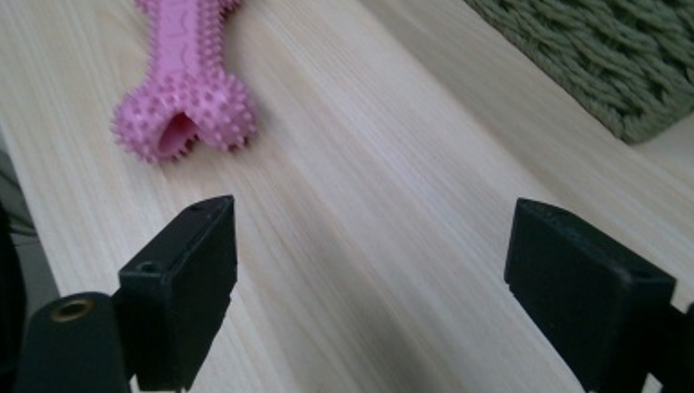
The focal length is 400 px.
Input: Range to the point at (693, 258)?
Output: The camera sees the point at (693, 258) at a depth of 14.5 cm.
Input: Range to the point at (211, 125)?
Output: The camera sees the point at (211, 125) at a depth of 15.1 cm.
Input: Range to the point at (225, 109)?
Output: The camera sees the point at (225, 109) at a depth of 15.2 cm.
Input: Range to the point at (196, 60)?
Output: The camera sees the point at (196, 60) at a depth of 16.2 cm.
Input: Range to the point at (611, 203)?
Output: The camera sees the point at (611, 203) at a depth of 15.4 cm.
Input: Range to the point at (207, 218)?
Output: The camera sees the point at (207, 218) at a depth of 8.3 cm.
